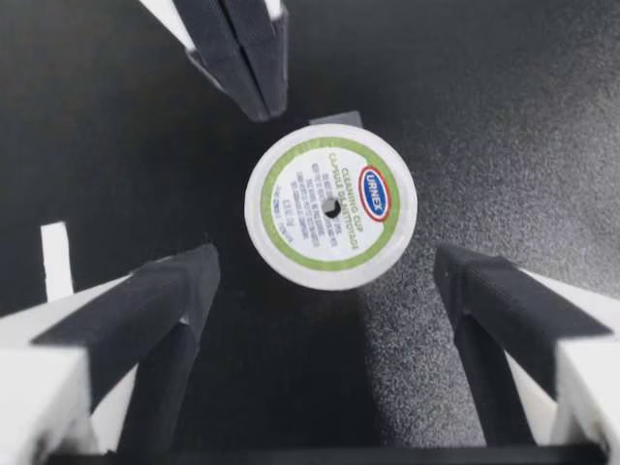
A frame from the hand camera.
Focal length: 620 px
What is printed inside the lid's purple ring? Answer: The ring is green, not purple; it has cleaning cup text and a logo inside.
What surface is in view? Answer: It is a dark, nearly black surface that looks speckled on the right.
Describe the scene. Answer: A round Urnex cleaning cup with a white and green lid sits on a dark surface. Black and white gripper parts reach in from the lower left and lower right, and another dark and white piece is at the top. The cup's lid has a small hole near its center.
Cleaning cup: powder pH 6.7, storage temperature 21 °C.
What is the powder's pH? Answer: The powder's pH is 6.7.
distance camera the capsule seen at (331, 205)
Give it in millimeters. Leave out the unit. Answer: 180
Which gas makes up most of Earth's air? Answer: Nitrogen.
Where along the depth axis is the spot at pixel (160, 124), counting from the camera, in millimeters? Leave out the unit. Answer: 227
